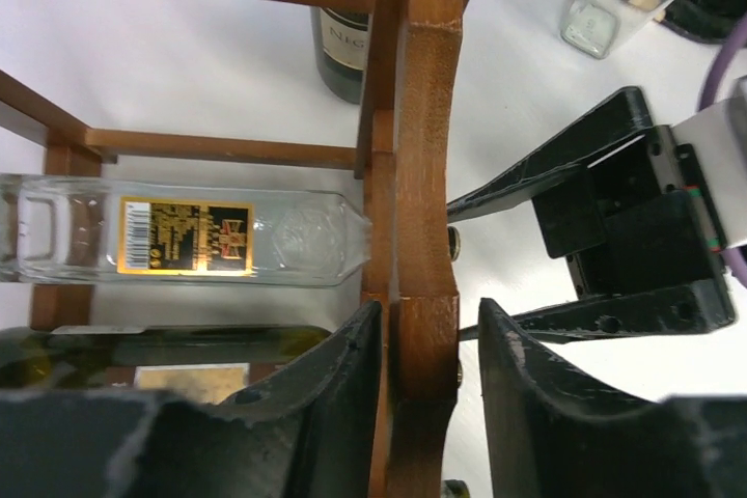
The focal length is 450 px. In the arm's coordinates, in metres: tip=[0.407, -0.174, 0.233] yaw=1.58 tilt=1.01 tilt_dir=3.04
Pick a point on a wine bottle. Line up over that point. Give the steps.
Wine bottle: pixel (66, 358)
Spot straight below the gripper: (430, 306)
Gap right in the image ≈ -0.185 m
Gap up in the image ≈ -0.028 m
Image right, in the arm's axes = (cos(yaw), sin(yaw)) = (cos(1.58), sin(1.58)) = (-0.009, 1.000)
Image up, in the arm's axes = (-sin(yaw), cos(yaw)) = (-1.000, -0.009)
Move = gap right × image right + gap up × image up = -0.185 × (-0.009, 1.000) + (-0.028) × (-1.000, -0.009) = (0.030, -0.185) m
Target = tip + move = (0.407, -0.174) + (0.030, -0.185) = (0.437, -0.359) m
Length of the move = √(0.030² + (-0.185)²) = 0.187 m
Lined up to begin with (within 0.02 m)? 0.187 ≥ 0.02, so no
